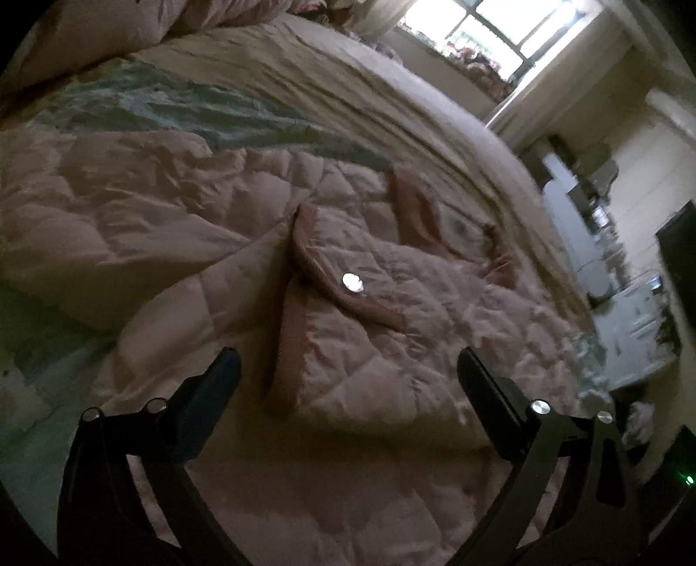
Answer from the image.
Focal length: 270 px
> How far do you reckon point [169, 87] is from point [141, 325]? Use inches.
It comes to 14.0 in.
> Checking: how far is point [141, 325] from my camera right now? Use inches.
About 4.4 in.
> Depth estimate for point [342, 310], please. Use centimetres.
Somewhere near 14.1 cm.
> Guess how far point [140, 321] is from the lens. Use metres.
Depth: 0.112 m.
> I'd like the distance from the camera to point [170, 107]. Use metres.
About 0.231 m from the camera.
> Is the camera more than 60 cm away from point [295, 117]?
no
